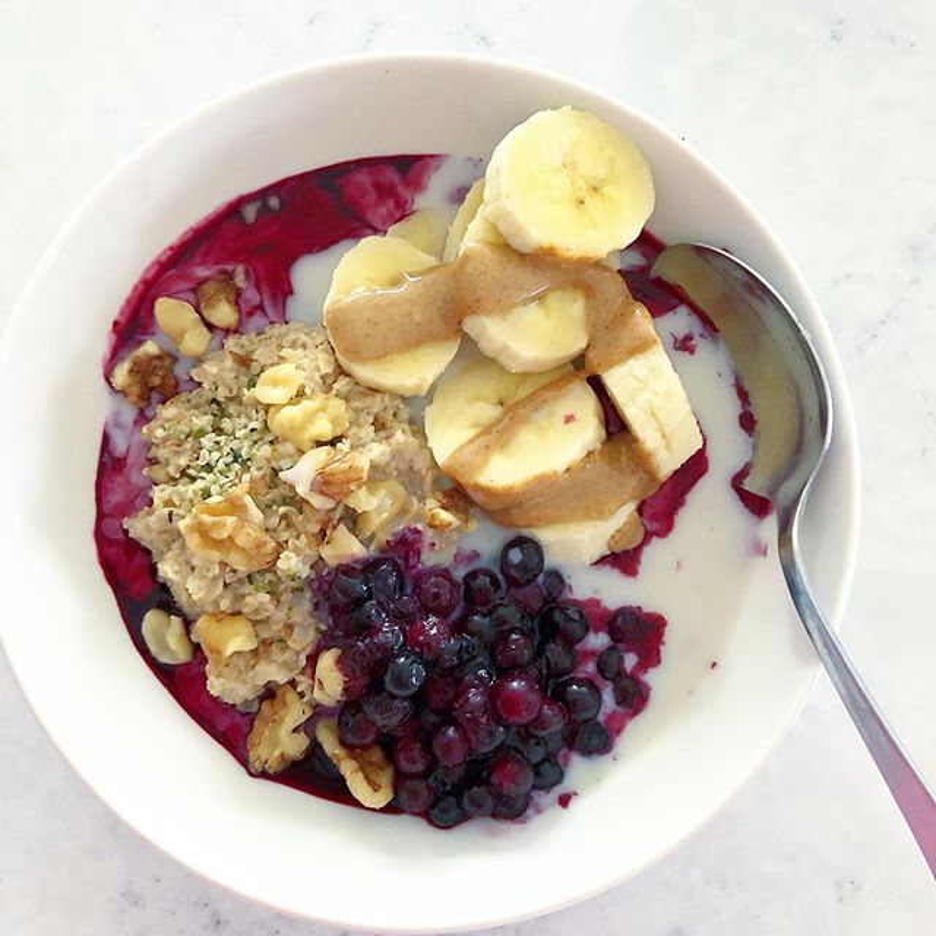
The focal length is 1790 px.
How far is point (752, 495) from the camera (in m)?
0.365
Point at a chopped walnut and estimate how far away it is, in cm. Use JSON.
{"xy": [230, 533], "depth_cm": 34.2}
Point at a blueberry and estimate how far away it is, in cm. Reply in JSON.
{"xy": [516, 698], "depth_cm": 35.0}
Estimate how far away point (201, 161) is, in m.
0.346
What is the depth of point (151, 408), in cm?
36.3
